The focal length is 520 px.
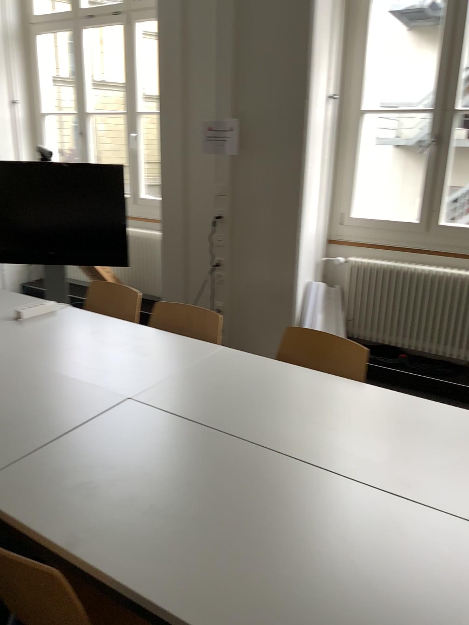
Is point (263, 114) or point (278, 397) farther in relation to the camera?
point (263, 114)

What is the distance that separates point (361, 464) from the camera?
146cm

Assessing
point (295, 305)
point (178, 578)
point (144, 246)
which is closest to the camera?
point (178, 578)

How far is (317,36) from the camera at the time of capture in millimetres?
3271

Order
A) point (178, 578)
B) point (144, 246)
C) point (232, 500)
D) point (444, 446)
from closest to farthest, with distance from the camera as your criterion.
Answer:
point (178, 578)
point (232, 500)
point (444, 446)
point (144, 246)

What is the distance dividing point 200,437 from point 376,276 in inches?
97.6

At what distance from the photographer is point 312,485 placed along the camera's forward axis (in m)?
1.37

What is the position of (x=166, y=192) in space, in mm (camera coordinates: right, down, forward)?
(-511, -854, 3939)

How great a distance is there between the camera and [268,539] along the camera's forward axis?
1.18 m

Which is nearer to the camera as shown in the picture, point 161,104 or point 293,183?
point 293,183

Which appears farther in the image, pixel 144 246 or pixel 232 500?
pixel 144 246

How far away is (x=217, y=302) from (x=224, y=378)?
196 centimetres

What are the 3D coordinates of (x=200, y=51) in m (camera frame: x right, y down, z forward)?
(-0.23, -1.74, 3.55)

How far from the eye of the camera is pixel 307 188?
352 cm

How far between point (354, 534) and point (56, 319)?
6.08 feet

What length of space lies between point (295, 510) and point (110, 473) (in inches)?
19.6

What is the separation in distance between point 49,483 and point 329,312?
2811 mm

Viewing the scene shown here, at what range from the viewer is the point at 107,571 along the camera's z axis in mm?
1088

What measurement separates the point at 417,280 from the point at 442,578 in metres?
2.74

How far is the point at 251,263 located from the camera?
12.3 ft

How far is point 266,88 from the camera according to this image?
341 centimetres

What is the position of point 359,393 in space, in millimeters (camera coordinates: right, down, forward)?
(455, 317, 1886)

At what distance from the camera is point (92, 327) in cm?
249
